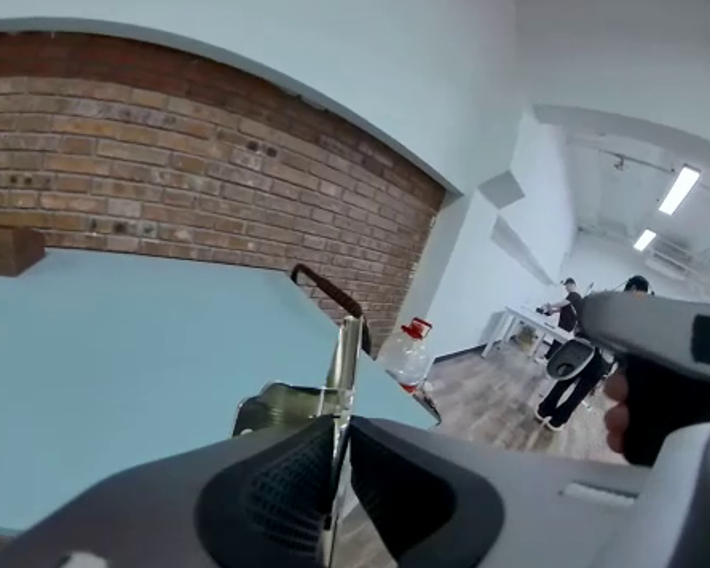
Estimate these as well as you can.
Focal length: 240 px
<question>Guess how far the spot at pixel 230,176 is from the lens.</question>
<answer>approx. 0.73 metres</answer>
<question>Guess how far the spot at pixel 522,272 is from the lens.</question>
<answer>approx. 3.06 metres</answer>
<question>Guess how far the spot at pixel 449,189 is from the lens.</question>
<answer>approx. 1.32 metres</answer>
